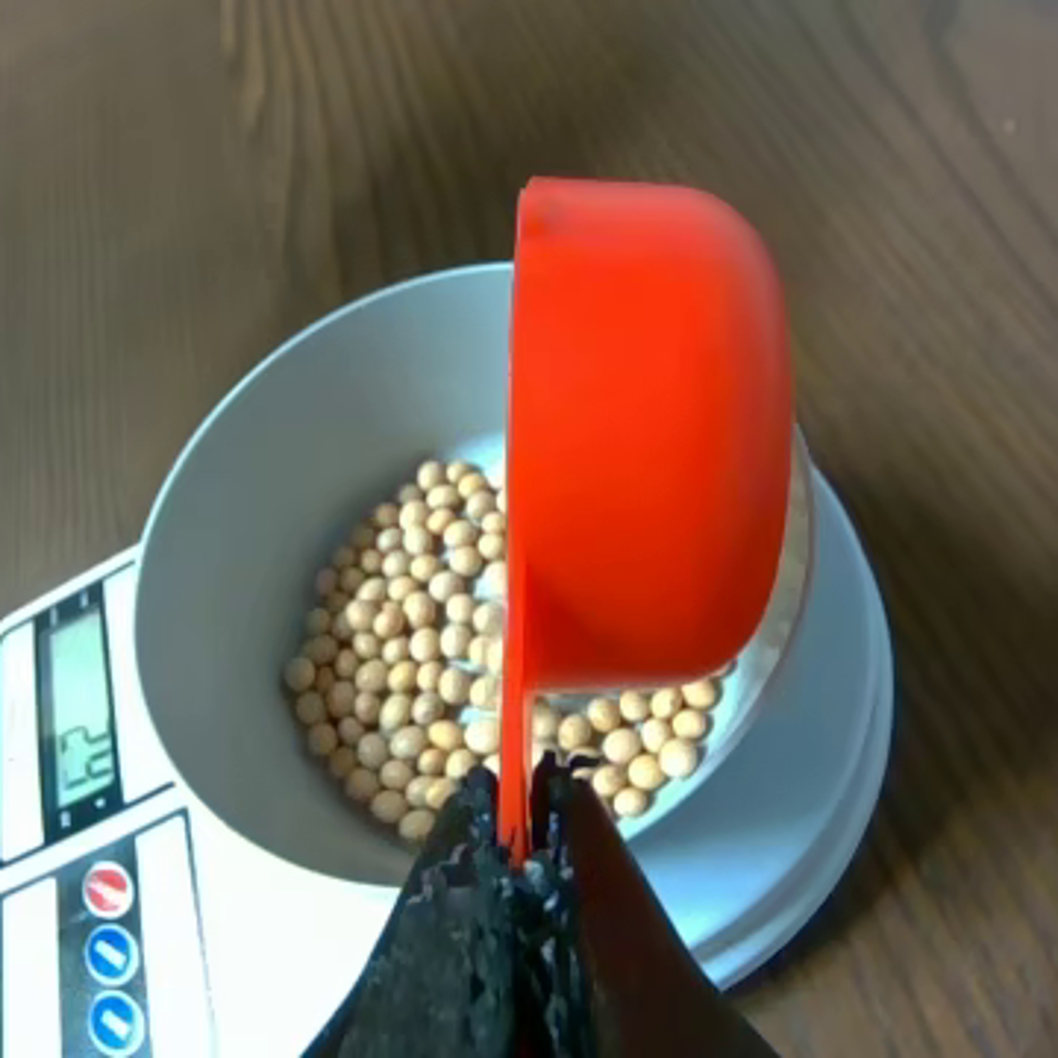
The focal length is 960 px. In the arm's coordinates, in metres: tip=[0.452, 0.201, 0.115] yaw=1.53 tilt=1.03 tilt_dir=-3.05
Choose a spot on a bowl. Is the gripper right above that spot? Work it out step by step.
Bowl: at (374, 398)
Where the gripper would land: (618, 1017)
Error right in the picture: about -0.039 m
Error up in the picture: about 0.114 m
Picture right, in the arm's axes = (cos(yaw), sin(yaw)) = (cos(1.53), sin(1.53)) = (0.041, 0.999)
Picture up, in the arm's axes = (-sin(yaw), cos(yaw)) = (-0.999, 0.041)
Move = error right * picture right + error up * picture up = -0.039 * (0.041, 0.999) + 0.114 * (-0.999, 0.041) = (-0.115, -0.034) m
Target = tip + move = (0.452, 0.201) + (-0.115, -0.034) = (0.337, 0.167) m
Length of the move = sqrt((-0.115)^2 + (-0.034)^2) = 0.120 m
Lined up (within 0.02 m)? 0.120 >= 0.02, so no
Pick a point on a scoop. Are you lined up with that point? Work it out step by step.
Scoop: at (650, 342)
Where the gripper would land: (618, 1017)
Error right in the picture: about 0.021 m
Error up in the picture: about 0.047 m
Picture right, in the arm's axes = (cos(yaw), sin(yaw)) = (cos(1.53), sin(1.53)) = (0.041, 0.999)
Picture up, in the arm's axes = (-sin(yaw), cos(yaw)) = (-0.999, 0.041)
Move = error right * picture right + error up * picture up = 0.021 * (0.041, 0.999) + 0.047 * (-0.999, 0.041) = (-0.046, 0.023) m
Target = tip + move = (0.452, 0.201) + (-0.046, 0.023) = (0.406, 0.224) m
Length of the move = sqrt((-0.046)^2 + 0.023^2) = 0.051 m
Lined up (within 0.02 m)? 0.051 >= 0.02, so no
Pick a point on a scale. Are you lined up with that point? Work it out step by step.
Scale: at (171, 950)
Where the gripper would land: (618, 1017)
Error right in the picture: about -0.094 m
Error up in the picture: about 0.012 m
Picture right, in the arm's axes = (cos(yaw), sin(yaw)) = (cos(1.53), sin(1.53)) = (0.041, 0.999)
Picture up, in the arm's axes = (-sin(yaw), cos(yaw)) = (-0.999, 0.041)
Move = error right * picture right + error up * picture up = -0.094 * (0.041, 0.999) + 0.012 * (-0.999, 0.041) = (-0.016, -0.093) m
Target = tip + move = (0.452, 0.201) + (-0.016, -0.093) = (0.436, 0.108) m
Length of the move = sqrt((-0.016)^2 + (-0.093)^2) = 0.094 m
Lined up (within 0.02 m)? 0.094 >= 0.02, so no
